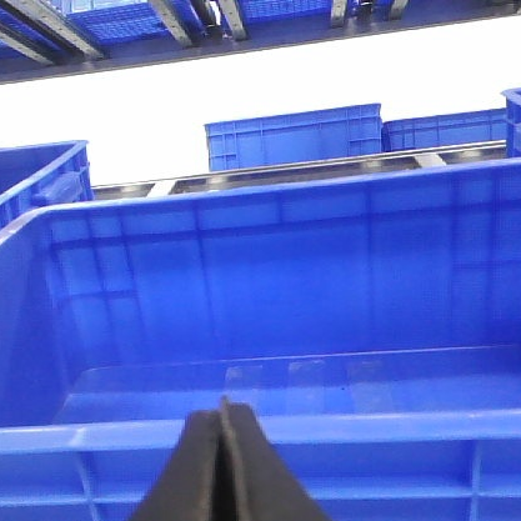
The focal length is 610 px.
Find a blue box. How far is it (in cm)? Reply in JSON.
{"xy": [335, 131], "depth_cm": 148.6}
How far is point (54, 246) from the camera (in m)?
0.528
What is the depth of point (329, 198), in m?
0.487
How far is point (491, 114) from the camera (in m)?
1.753
